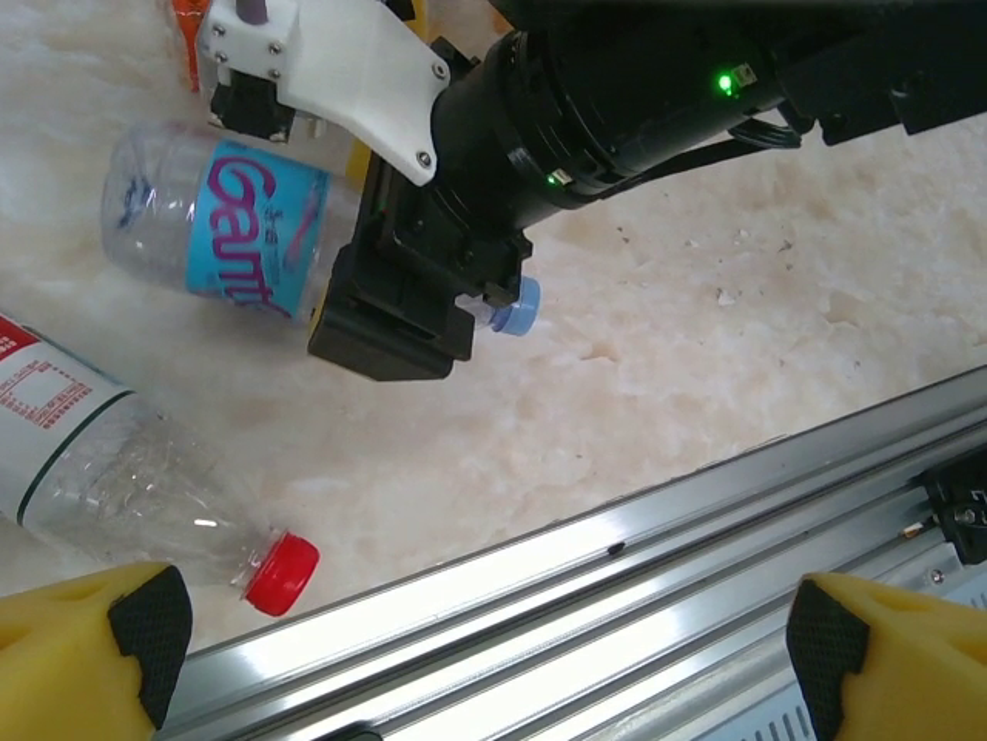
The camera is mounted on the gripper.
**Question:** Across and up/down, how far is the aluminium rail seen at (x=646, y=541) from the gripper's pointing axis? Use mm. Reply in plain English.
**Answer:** You'd move 92 millimetres to the right and 168 millimetres down.

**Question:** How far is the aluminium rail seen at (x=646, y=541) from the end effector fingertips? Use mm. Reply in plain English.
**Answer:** My estimate: 280 millimetres.

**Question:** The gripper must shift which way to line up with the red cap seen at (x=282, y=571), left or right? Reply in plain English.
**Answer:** Should be left.

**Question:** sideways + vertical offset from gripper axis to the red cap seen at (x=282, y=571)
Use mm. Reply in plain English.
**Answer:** Aligning the claw with the red cap seen at (x=282, y=571) in the gripper frame takes 83 millimetres to the left and 108 millimetres down.

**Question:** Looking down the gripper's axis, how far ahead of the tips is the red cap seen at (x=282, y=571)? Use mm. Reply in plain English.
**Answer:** Something like 117 millimetres.

